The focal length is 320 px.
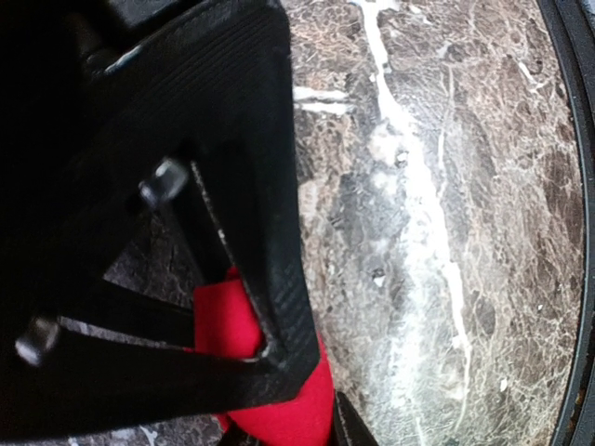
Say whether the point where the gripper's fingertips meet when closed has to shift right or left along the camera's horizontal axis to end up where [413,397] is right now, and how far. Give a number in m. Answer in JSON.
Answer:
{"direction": "right", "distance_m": 0.042}

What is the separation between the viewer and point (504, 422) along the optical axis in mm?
94

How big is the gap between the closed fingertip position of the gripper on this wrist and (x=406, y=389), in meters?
0.040

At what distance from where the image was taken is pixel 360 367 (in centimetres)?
9.8

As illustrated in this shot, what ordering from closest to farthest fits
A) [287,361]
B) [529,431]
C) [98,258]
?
[98,258], [287,361], [529,431]

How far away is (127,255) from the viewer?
10.2 centimetres

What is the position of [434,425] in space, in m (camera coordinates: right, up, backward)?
(0.054, -0.076, -0.095)

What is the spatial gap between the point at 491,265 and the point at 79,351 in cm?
11.9

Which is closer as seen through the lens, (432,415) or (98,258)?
(98,258)

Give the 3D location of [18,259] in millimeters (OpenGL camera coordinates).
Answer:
(-28, -4, -24)

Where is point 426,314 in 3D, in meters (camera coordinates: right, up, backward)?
(0.046, -0.030, -0.098)

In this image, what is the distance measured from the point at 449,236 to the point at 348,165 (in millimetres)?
42

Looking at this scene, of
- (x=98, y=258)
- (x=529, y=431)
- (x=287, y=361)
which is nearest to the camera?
(x=98, y=258)

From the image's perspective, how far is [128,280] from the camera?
0.102m

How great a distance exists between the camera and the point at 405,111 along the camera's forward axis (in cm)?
10.3

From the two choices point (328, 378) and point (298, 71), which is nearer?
point (328, 378)

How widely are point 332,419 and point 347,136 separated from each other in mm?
86

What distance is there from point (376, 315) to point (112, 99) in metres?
0.096

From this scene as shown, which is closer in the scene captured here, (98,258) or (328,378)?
(98,258)

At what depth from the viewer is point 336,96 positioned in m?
0.104

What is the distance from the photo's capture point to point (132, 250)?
0.333 feet

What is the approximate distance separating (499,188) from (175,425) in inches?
5.88

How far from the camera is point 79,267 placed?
0.099ft

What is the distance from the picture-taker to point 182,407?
44 mm

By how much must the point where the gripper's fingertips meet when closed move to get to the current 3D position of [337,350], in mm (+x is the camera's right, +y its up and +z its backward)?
(13, 10, -8)

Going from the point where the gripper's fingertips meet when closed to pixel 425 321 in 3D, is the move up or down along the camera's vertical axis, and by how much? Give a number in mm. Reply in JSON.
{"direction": "up", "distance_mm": 19}
